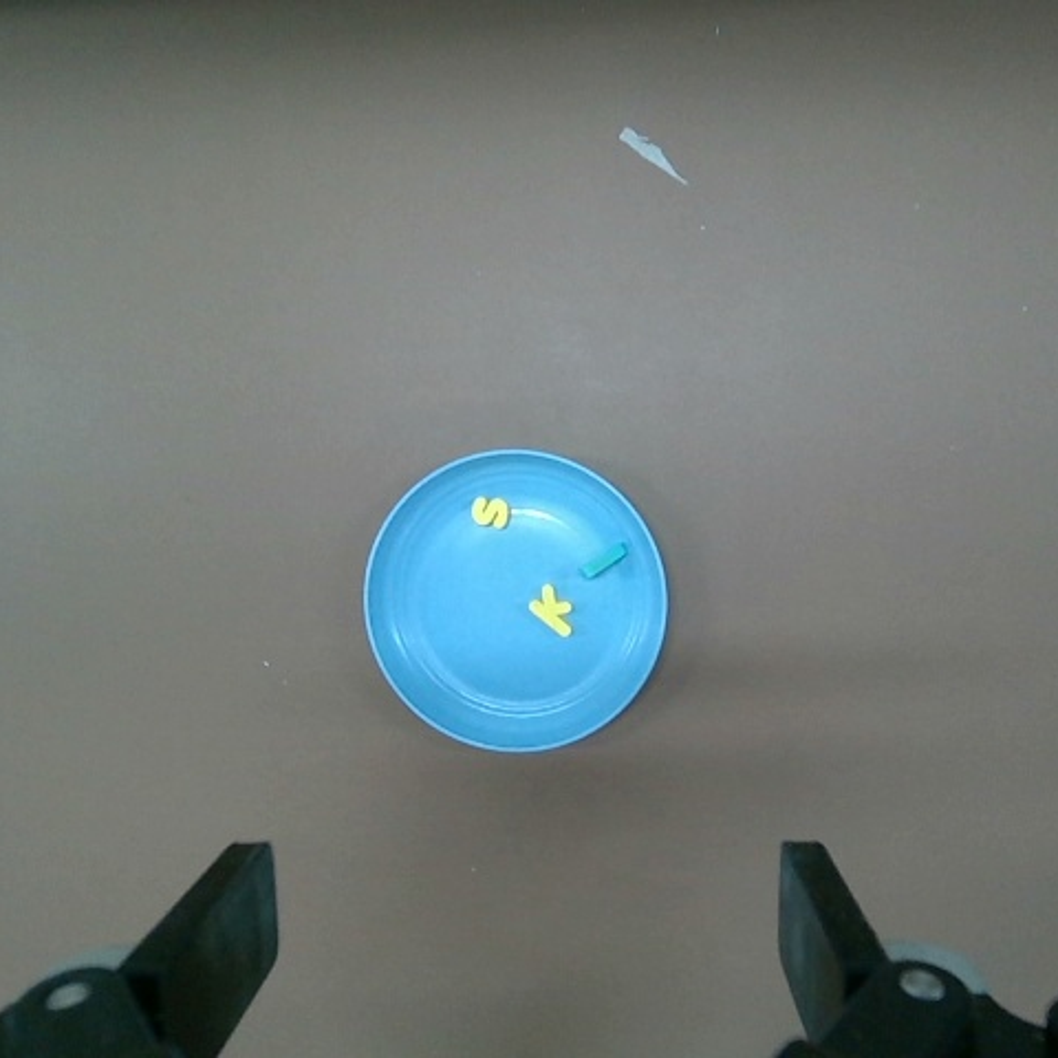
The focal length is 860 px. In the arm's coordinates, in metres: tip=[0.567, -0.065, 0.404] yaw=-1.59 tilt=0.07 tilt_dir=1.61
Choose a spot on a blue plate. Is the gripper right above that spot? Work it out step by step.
Blue plate: pixel (505, 538)
Spot straight below the gripper: (611, 576)
Gap right in the picture ≈ -0.069 m
Gap up in the picture ≈ 0.025 m
Picture right, in the arm's axes = (cos(yaw), sin(yaw)) = (cos(-1.59), sin(-1.59)) = (-0.019, -1.000)
Picture up, in the arm's axes = (-sin(yaw), cos(yaw)) = (1.000, -0.019)
Move = gap right × picture right + gap up × picture up = -0.069 × (-0.019, -1.000) + 0.025 × (1.000, -0.019) = (0.026, 0.069) m
New position = tip + move = (0.567, -0.065) + (0.026, 0.069) = (0.593, 0.004) m
Distance to move = √(0.026² + 0.069²) = 0.074 m
Lined up (within 0.02 m)? 0.074 ≥ 0.02, so no
